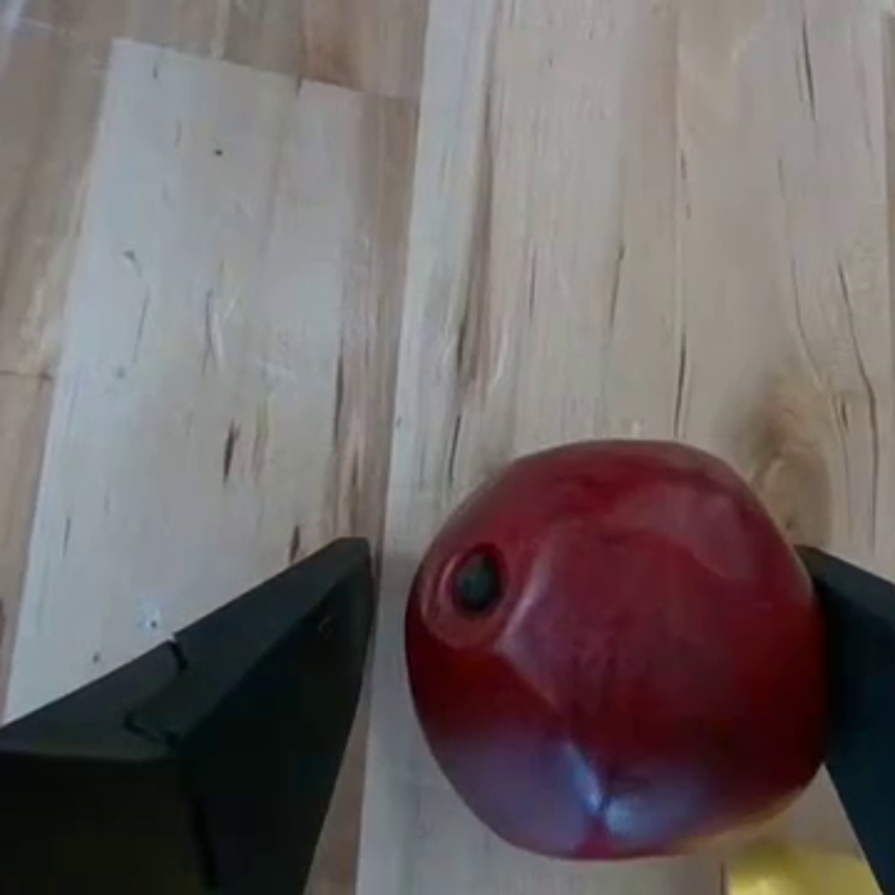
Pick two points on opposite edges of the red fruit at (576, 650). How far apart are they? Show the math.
Actual size ≈ 4.5 cm
Endpoints: (408, 650), (821, 650)
Size in the image = 821 - 408 = 413 px
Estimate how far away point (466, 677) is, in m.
0.08
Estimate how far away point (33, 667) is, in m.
0.10
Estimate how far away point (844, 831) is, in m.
0.13
